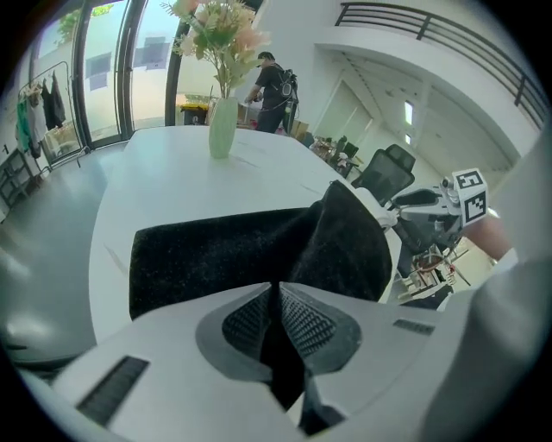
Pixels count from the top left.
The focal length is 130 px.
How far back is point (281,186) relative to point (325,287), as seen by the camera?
15.7 cm
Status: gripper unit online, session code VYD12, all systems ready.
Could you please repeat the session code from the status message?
The session code is VYD12.
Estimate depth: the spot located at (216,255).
13.4 cm
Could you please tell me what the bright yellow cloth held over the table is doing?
The cloth is actually black; it's being held up.
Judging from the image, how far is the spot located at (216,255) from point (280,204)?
14.8 cm
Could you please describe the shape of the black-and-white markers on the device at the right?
They are square.
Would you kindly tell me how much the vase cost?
Sorry, I can't tell its price from a photo.
